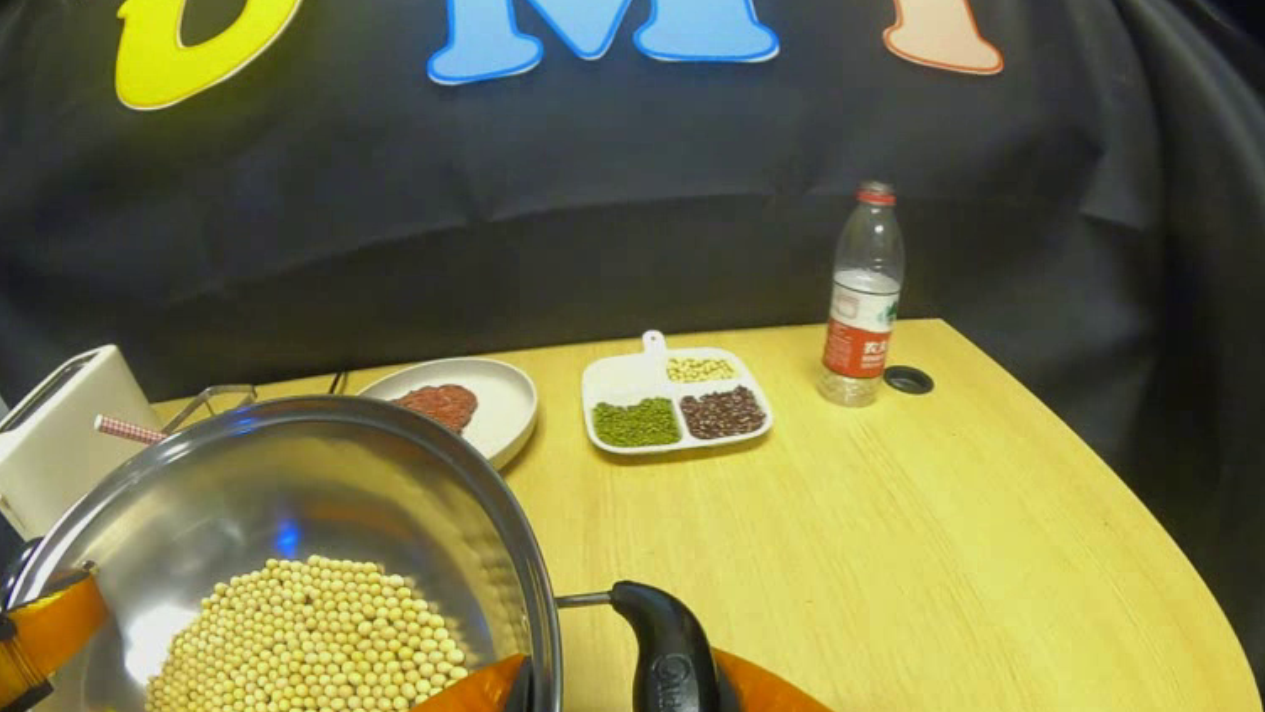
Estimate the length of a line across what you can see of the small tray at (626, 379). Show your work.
Physical size ≈ 16.5 cm
Edge pixels: (582, 400), (756, 381)
Size in pixels = √((756 − 582)² + (400 − 381)²) = 175 px
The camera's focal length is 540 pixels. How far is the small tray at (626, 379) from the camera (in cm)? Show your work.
Distance from the camera = focal length × physical size / size in pixels = 540 × 16.5 / 175 = 50.9 cm
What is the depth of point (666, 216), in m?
0.52
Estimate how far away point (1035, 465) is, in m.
0.37
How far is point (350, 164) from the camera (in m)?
0.46
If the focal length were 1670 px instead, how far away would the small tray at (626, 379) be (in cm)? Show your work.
Distance from the camera = focal length × physical size / size in pixels = 1670 × 16.5 / 175 = 157.5 cm
